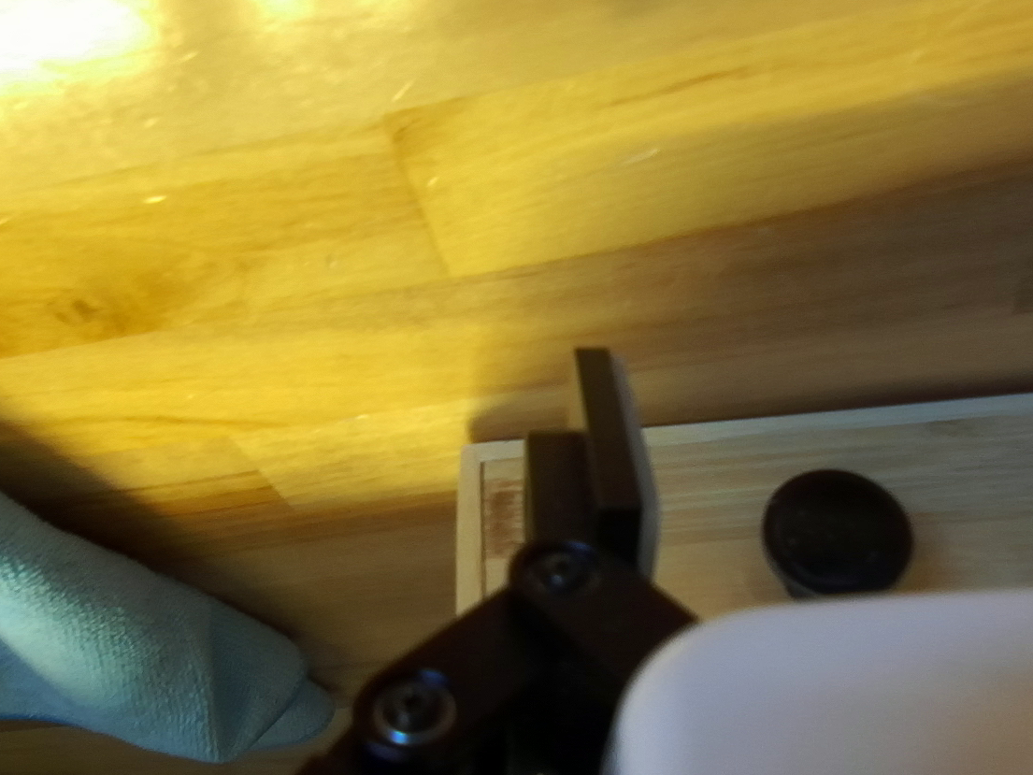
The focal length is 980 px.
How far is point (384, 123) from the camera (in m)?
0.18
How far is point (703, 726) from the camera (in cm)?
6.8
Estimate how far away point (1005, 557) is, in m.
0.22
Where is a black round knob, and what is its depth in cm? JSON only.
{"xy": [836, 520], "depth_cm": 20.8}
